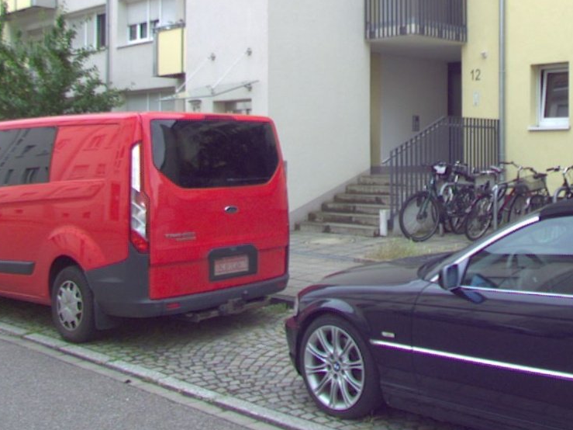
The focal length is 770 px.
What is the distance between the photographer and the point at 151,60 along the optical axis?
22548 millimetres

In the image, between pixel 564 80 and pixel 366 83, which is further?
pixel 564 80

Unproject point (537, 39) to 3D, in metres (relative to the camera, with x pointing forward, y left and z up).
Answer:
(13.29, -4.51, 3.04)

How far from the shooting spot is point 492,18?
45.9ft

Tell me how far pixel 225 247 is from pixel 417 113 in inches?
437

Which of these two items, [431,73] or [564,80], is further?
[431,73]

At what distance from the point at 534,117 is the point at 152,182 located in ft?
30.5

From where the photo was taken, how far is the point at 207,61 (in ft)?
45.5

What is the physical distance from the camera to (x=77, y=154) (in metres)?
6.79

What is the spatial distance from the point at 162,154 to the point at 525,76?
9.11 m

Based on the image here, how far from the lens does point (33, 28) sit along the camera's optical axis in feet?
96.1

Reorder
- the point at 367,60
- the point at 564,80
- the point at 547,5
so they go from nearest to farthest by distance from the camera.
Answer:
1. the point at 547,5
2. the point at 367,60
3. the point at 564,80

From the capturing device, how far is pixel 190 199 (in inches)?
257

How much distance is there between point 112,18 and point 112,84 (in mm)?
1982

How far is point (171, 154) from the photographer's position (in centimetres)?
643

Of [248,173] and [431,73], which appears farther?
[431,73]

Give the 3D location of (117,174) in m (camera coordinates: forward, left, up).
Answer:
(6.42, 1.34, 0.33)

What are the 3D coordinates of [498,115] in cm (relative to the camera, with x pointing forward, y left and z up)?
(1406, -396, 180)

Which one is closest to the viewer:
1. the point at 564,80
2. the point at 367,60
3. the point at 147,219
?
the point at 147,219

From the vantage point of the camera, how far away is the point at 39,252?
713cm

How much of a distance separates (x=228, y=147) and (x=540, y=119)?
25.4 ft

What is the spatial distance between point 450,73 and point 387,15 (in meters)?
2.36

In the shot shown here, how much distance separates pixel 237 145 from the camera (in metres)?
7.80
